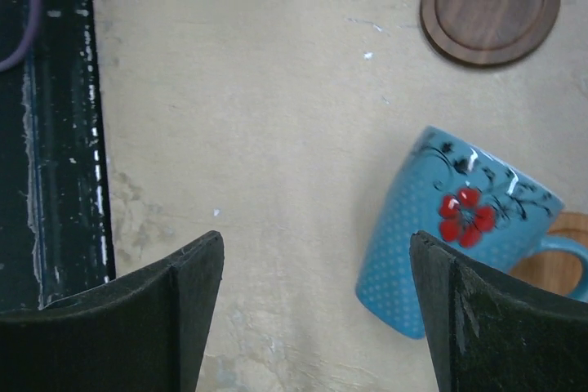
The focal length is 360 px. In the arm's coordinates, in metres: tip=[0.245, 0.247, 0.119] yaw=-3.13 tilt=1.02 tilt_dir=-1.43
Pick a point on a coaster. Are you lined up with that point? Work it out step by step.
Coaster: pixel (485, 32)
Where the gripper would land if lowered vertically: (350, 238)
Error right in the picture ≈ 0.096 m
Error up in the picture ≈ 0.139 m
Picture right, in the arm's axes = (cos(yaw), sin(yaw)) = (cos(-3.13), sin(-3.13)) = (-1.000, -0.012)
Picture up, in the arm's axes = (-sin(yaw), cos(yaw)) = (0.012, -1.000)
Move = error right × picture right + error up × picture up = 0.096 × (-1.000, -0.012) + 0.139 × (0.012, -1.000) = (-0.094, -0.140) m
Goal = tip + move = (0.245, 0.247) + (-0.094, -0.140) = (0.151, 0.107) m
Distance to move = √((-0.094)² + (-0.140)²) = 0.169 m
Lined up (within 0.02 m)? 0.169 ≥ 0.02, so no
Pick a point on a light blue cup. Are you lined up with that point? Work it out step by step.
Light blue cup: pixel (461, 196)
Where the gripper would land if lowered vertically: (350, 238)
Error right in the picture ≈ 0.064 m
Error up in the picture ≈ 0.019 m
Picture right, in the arm's axes = (cos(yaw), sin(yaw)) = (cos(-3.13), sin(-3.13)) = (-1.000, -0.012)
Picture up, in the arm's axes = (-sin(yaw), cos(yaw)) = (0.012, -1.000)
Move = error right × picture right + error up × picture up = 0.064 × (-1.000, -0.012) + 0.019 × (0.012, -1.000) = (-0.064, -0.020) m
Goal = tip + move = (0.245, 0.247) + (-0.064, -0.020) = (0.181, 0.227) m
Distance to move = √((-0.064)² + (-0.020)²) = 0.067 m
Lined up (within 0.02 m)? 0.067 ≥ 0.02, so no
